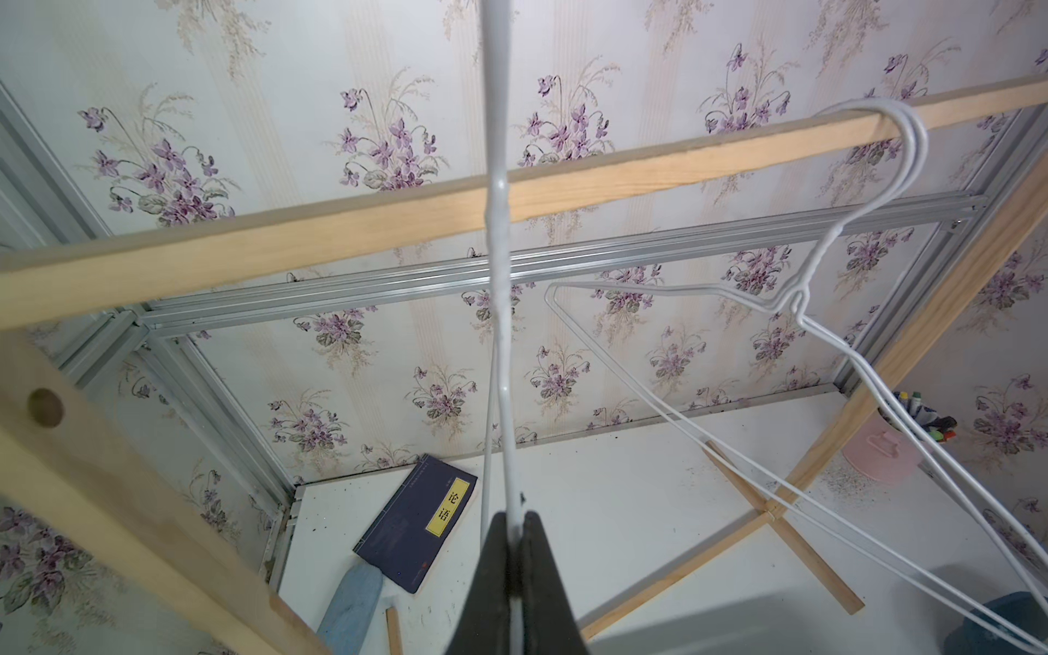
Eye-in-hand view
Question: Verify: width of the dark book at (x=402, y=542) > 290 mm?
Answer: No

